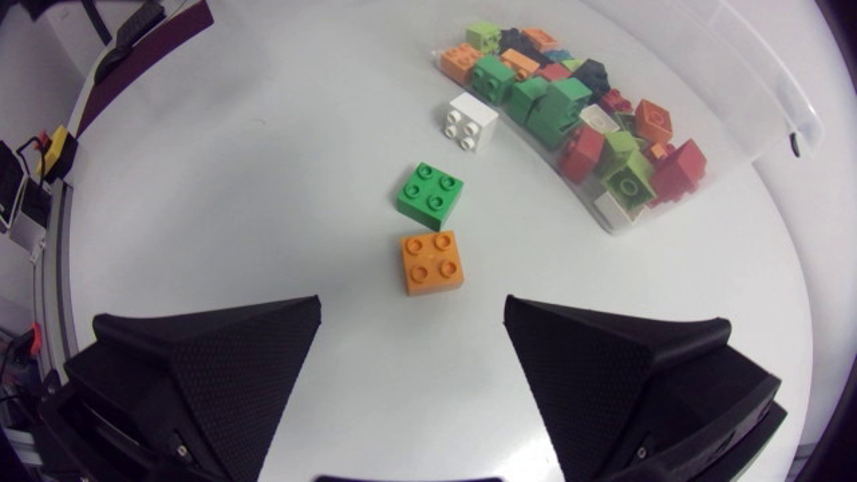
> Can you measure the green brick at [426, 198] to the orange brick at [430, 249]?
Roughly 3.3 cm.
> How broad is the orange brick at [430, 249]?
Roughly 3.1 cm.
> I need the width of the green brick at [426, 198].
Roughly 3.1 cm.
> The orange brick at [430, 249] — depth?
Roughly 17.2 cm.
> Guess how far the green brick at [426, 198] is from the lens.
Roughly 18.5 cm.
